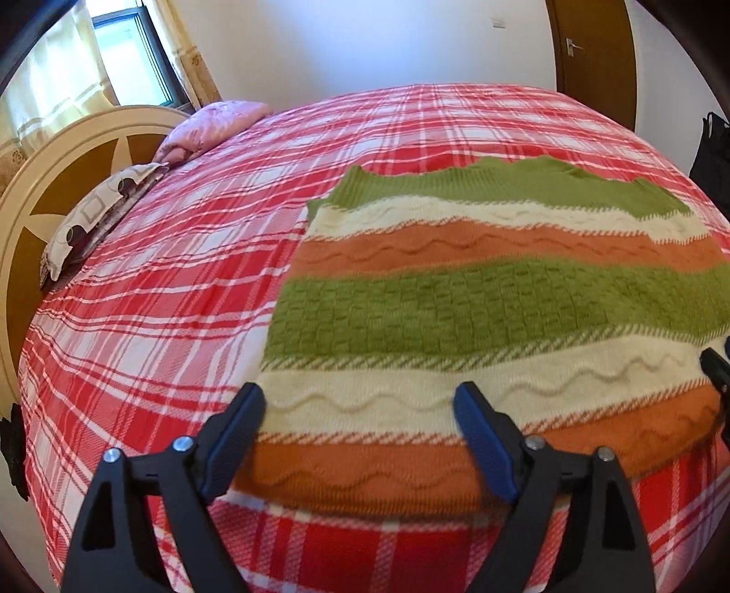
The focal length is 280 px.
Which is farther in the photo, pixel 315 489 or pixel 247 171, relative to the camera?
pixel 247 171

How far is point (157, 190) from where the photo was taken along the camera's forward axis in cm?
66.5

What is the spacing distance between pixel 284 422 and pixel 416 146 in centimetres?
34.3

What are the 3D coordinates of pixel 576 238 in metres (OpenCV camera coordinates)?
(0.135, -0.045, 0.129)

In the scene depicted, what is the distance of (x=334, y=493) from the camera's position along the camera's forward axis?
0.092 metres

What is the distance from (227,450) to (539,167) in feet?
1.110

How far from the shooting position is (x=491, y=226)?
149 millimetres

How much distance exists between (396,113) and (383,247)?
1.633 feet

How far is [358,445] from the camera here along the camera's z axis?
10.2 cm

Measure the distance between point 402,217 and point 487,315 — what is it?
0.085 m

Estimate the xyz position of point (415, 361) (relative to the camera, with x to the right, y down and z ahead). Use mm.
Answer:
(26, 23, 123)

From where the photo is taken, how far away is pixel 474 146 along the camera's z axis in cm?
27.9

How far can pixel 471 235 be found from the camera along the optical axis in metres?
0.148

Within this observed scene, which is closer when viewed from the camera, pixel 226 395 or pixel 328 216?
pixel 226 395

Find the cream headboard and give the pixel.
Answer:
(68,155)

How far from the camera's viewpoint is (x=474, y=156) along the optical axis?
0.261 metres

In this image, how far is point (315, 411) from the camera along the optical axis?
0.114 meters

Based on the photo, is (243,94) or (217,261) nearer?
(217,261)

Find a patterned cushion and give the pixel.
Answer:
(105, 205)
